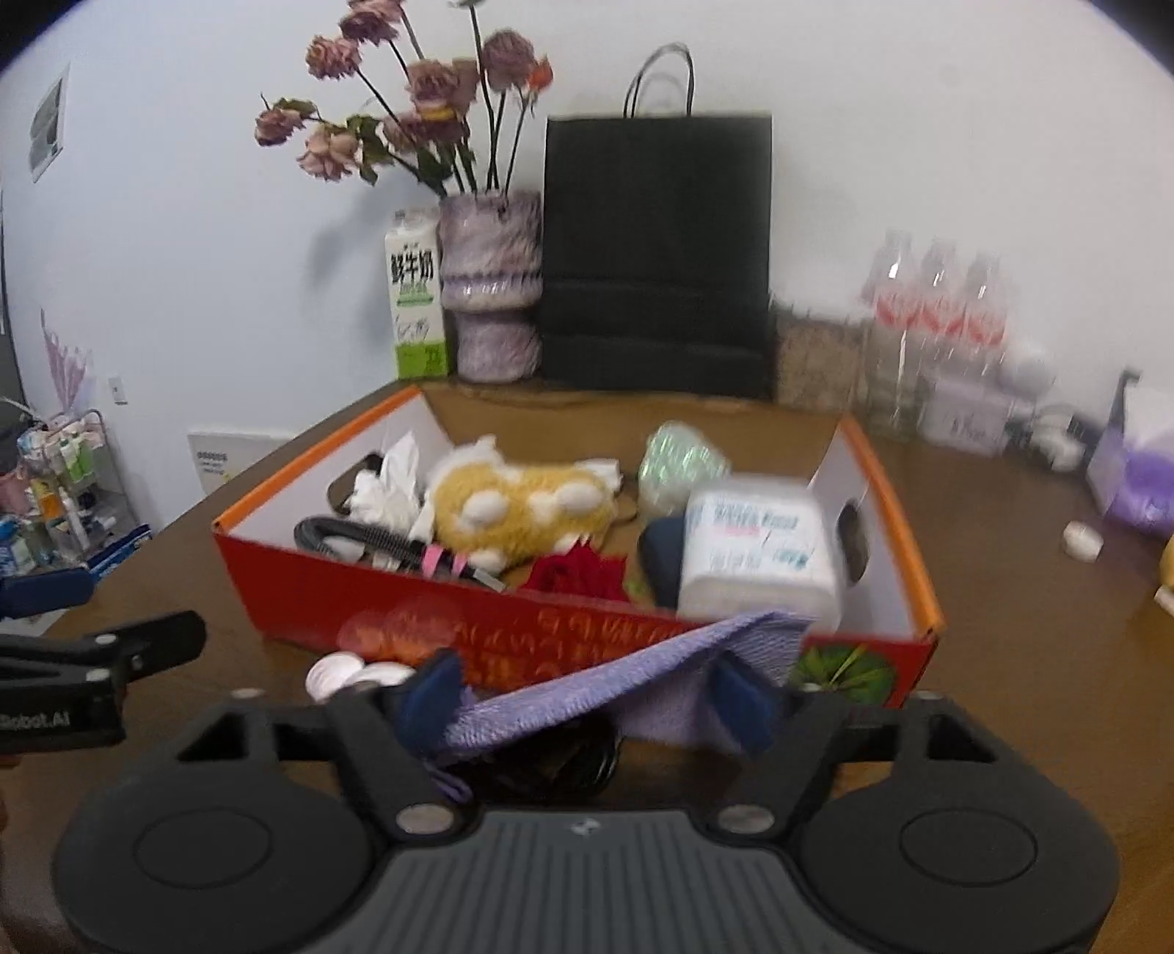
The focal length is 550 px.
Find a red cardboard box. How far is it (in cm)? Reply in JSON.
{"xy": [587, 638], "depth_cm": 19.5}
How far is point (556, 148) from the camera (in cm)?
49.6
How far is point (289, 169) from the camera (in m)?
0.676
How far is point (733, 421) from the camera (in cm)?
36.8
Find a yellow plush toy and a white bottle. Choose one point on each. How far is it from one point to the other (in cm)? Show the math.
Yellow plush toy: at (521, 505), depth ≈ 29.4 cm
White bottle: at (756, 551), depth ≈ 20.8 cm
Difference across the image ≈ 10.5 cm
Depth difference = 29.4 - 20.8 = 8.6 cm
Distance = √(difference across the image² + depth difference²) = √(10.5² + 8.6²) = 13.6 cm
